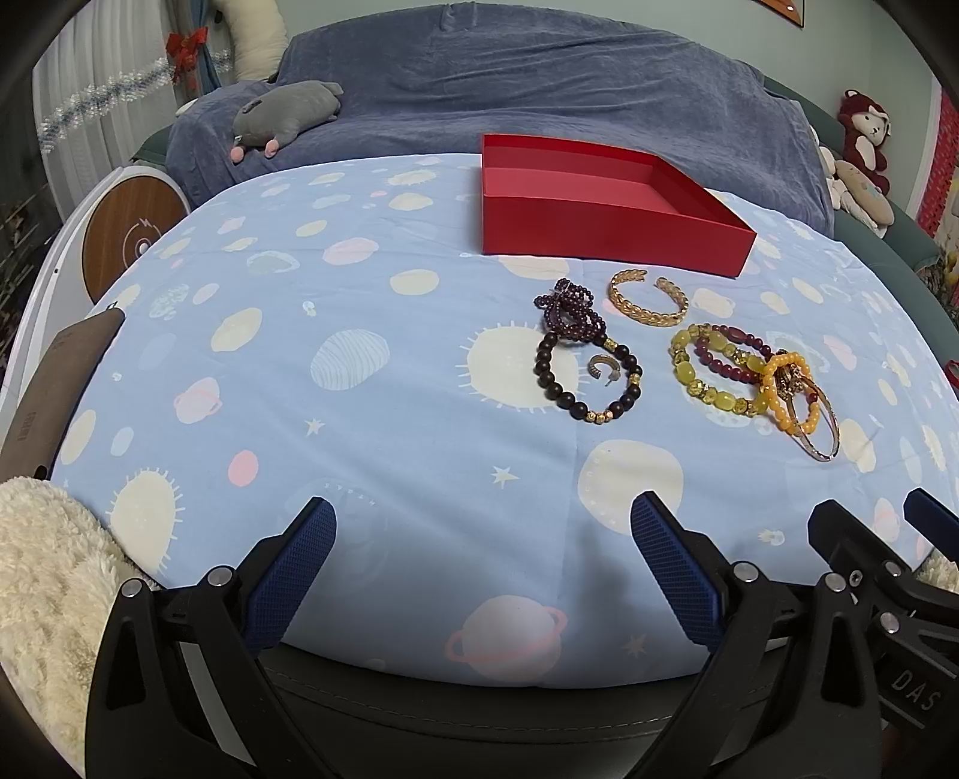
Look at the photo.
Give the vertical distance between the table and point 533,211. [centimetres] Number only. 3.9
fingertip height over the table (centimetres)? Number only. 1.9
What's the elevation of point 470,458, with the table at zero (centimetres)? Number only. 0.0
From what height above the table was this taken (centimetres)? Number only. 14.2
